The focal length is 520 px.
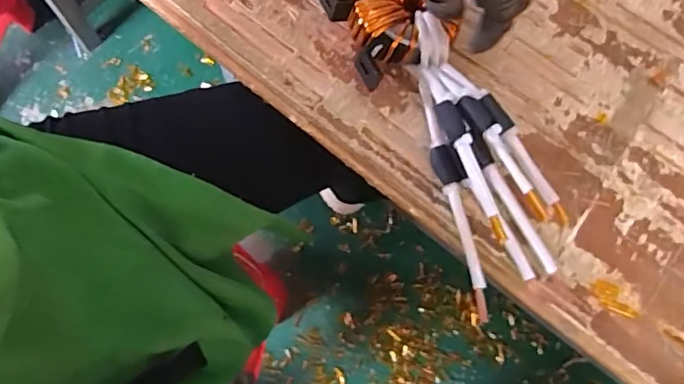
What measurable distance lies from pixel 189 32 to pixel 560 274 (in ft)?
1.23

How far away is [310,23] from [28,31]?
1.06 meters

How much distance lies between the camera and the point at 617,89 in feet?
1.51

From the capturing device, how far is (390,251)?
114.3 cm

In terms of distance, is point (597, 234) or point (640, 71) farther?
point (640, 71)

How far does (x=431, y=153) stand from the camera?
427mm

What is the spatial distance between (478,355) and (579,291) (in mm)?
725

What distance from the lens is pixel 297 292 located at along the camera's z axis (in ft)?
3.61

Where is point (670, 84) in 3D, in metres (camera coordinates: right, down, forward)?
(0.294, -0.097, 0.463)

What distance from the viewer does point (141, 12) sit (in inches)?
50.22

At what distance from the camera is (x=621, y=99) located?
45.6 cm

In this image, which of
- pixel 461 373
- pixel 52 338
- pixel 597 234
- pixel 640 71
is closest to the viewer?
pixel 52 338

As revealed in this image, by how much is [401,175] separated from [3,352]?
0.30 metres

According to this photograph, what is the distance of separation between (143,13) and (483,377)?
1.14m

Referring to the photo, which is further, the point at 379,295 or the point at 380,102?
the point at 379,295

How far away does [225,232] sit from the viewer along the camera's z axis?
1.768ft

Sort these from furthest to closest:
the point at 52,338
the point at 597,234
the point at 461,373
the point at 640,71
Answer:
1. the point at 461,373
2. the point at 640,71
3. the point at 597,234
4. the point at 52,338

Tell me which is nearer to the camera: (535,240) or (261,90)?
(535,240)

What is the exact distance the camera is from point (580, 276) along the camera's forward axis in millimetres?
411

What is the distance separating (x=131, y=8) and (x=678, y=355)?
1335 mm

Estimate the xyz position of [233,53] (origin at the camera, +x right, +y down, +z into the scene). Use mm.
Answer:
(-95, -122, 448)

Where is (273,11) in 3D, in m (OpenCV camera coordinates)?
(-0.062, -0.164, 0.459)

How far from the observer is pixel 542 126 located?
44.4 cm
